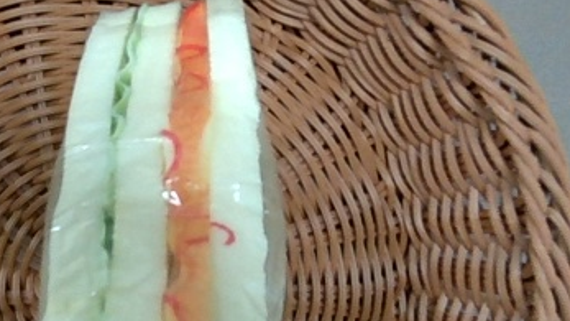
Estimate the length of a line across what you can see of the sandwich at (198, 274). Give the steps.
Physical size ≈ 5.3 cm
Edges: (44, 258), (285, 283)
Size in pixels = √((285 − 44)² + (283 − 258)²) = 242 px
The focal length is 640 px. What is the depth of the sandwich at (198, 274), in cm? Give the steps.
Depth = focal length × physical size ÷ size in pixels = 640 × 5.3 ÷ 242 = 14.0 cm
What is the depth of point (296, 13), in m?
0.210
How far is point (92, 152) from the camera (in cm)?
14.8
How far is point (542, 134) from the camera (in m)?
0.180
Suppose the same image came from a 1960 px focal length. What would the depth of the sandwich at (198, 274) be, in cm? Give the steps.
Depth = focal length × physical size ÷ size in pixels = 1960 × 5.3 ÷ 242 = 42.9 cm
